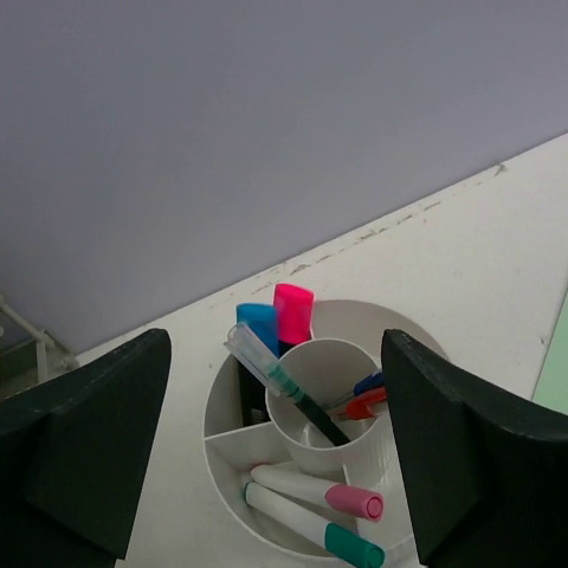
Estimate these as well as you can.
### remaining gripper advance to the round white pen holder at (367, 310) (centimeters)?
9.3 centimeters

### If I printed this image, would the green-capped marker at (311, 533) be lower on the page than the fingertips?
yes

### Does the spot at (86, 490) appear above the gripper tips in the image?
no

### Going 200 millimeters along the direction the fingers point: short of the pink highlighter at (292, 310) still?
no

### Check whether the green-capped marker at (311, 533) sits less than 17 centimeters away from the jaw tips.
yes

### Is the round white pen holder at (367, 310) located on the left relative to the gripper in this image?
no

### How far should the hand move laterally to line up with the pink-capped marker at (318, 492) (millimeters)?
20 millimeters right

